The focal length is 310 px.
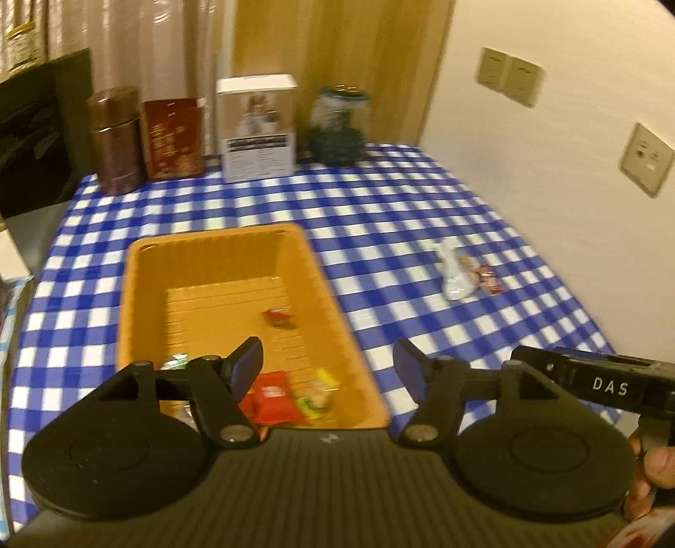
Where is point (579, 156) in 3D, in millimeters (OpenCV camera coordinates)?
(434, -192, 391)

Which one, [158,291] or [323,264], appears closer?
[158,291]

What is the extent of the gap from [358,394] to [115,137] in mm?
551

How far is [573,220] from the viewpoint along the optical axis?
1.419ft

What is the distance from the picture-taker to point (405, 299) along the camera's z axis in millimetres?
404

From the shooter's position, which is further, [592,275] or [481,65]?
[481,65]

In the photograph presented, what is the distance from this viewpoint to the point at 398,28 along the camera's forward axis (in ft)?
1.818

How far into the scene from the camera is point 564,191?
0.440 m

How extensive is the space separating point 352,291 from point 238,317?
14.8 cm

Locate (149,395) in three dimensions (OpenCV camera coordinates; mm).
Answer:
(-48, 34, 69)

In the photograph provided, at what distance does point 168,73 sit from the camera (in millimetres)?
1073

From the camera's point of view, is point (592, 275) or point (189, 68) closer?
point (592, 275)

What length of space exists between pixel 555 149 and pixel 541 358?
46.4 centimetres

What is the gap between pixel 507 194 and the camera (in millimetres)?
573

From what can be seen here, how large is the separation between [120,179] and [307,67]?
17.37 inches

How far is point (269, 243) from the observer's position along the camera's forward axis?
0.385m

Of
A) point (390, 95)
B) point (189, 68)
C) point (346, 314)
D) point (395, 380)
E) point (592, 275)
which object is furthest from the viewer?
point (189, 68)

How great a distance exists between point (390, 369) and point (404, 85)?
26.40 inches

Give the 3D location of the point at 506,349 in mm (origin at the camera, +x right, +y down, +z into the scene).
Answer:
(233, 108, 357)

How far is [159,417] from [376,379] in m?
0.284

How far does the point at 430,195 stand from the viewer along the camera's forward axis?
61.5 cm

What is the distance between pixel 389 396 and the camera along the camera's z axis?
0.302 metres

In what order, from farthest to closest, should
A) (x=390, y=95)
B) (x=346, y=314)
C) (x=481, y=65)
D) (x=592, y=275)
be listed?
(x=390, y=95) → (x=481, y=65) → (x=592, y=275) → (x=346, y=314)
